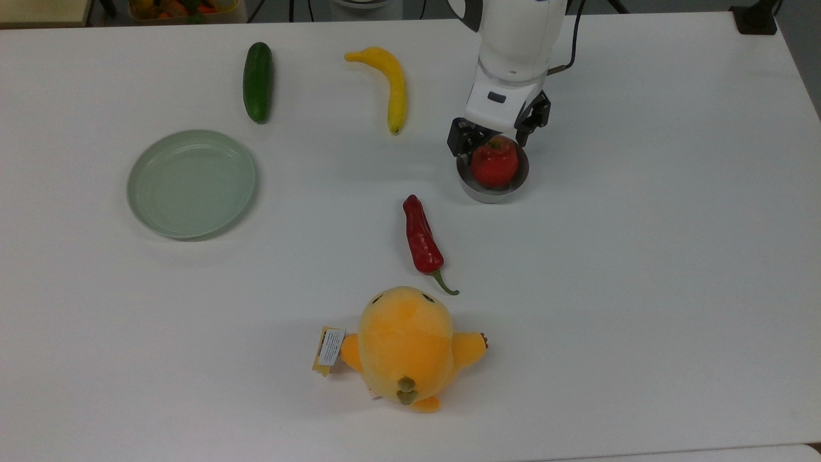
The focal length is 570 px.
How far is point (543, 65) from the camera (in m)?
0.67
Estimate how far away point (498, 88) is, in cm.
68.8
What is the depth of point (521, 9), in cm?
58.6
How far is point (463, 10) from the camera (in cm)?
65.8
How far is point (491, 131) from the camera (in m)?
0.81
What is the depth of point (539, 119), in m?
0.84
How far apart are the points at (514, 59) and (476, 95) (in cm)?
6.5
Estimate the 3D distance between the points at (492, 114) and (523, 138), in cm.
20.5
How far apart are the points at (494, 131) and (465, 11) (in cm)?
19.4
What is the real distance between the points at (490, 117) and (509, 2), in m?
0.14
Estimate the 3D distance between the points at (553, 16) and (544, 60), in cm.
7.6
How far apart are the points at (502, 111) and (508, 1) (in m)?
0.14
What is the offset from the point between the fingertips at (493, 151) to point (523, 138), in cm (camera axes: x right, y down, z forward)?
4.3, -1.6, -1.7
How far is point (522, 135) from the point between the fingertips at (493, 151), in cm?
5.0
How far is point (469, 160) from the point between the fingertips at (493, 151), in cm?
5.2
